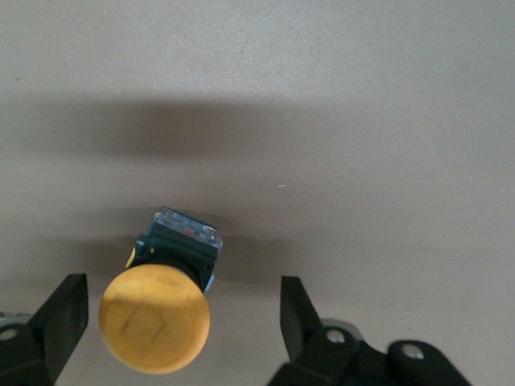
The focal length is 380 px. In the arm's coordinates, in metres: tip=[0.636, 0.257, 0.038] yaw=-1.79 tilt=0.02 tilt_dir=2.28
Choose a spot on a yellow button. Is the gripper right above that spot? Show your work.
Yellow button: pixel (154, 314)
Where the gripper would land: (187, 290)
Gap right in the image ~ -0.008 m
Gap up in the image ~ 0.009 m (as if seen from straight overhead; perspective puts the point's pixel below the landing spot)
Image right, in the arm's axes = (cos(yaw), sin(yaw)) = (cos(-1.79), sin(-1.79)) = (-0.217, -0.976)
Image up, in the arm's axes = (-sin(yaw), cos(yaw)) = (0.976, -0.217)
Move = gap right * image right + gap up * image up = -0.008 * (-0.217, -0.976) + 0.009 * (0.976, -0.217) = (0.011, 0.006) m
Goal = tip + move = (0.636, 0.257) + (0.011, 0.006) = (0.647, 0.263) m
Length of the move = sqrt(0.011**2 + 0.006**2) = 0.013 m
Lined up (within 0.02 m)? 0.013 < 0.02, so yes
